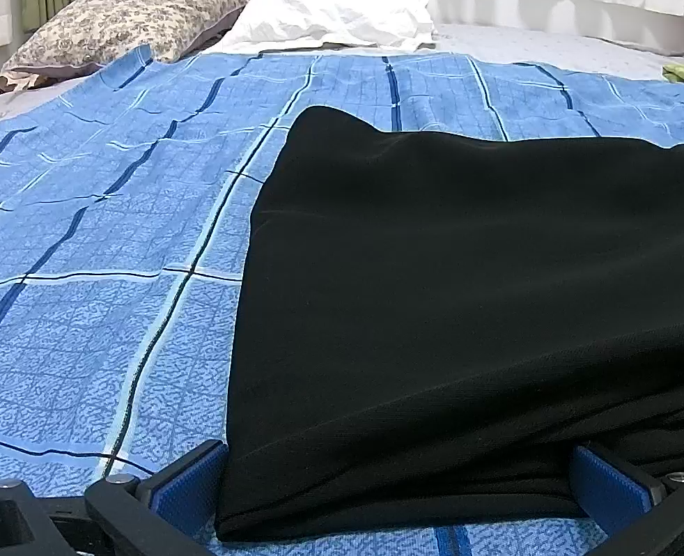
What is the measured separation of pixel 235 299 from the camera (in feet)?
0.730

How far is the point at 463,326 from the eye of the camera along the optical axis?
182mm

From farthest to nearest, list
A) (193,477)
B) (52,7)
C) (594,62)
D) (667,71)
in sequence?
(52,7) → (594,62) → (667,71) → (193,477)

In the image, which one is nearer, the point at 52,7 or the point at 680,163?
the point at 680,163

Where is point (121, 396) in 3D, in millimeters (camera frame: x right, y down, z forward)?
(-82, 42, 175)

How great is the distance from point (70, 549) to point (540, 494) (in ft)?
0.385

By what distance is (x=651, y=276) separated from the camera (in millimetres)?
197

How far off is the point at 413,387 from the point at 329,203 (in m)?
0.123

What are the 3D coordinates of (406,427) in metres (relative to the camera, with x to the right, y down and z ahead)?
(0.016, 0.038, 0.129)

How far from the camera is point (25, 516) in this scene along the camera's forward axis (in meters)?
0.072

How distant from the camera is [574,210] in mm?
254

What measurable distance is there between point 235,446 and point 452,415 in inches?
2.40

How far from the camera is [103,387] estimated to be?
18.0 cm

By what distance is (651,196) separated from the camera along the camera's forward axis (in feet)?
0.825

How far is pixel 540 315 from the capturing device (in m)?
0.183

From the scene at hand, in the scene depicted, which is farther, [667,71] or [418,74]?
[667,71]

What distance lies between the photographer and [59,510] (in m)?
0.085

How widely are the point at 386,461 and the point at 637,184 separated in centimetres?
22.3

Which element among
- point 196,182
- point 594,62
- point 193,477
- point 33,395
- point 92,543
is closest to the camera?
point 92,543

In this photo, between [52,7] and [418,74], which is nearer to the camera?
[418,74]

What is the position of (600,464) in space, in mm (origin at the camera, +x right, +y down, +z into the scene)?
(62, 45, 110)

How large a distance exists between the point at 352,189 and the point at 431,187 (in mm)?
41

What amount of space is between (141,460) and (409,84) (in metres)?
0.496
